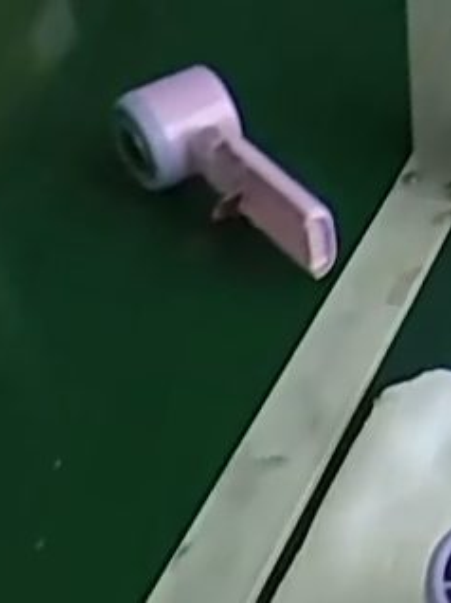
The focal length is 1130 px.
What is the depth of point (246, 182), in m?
0.57
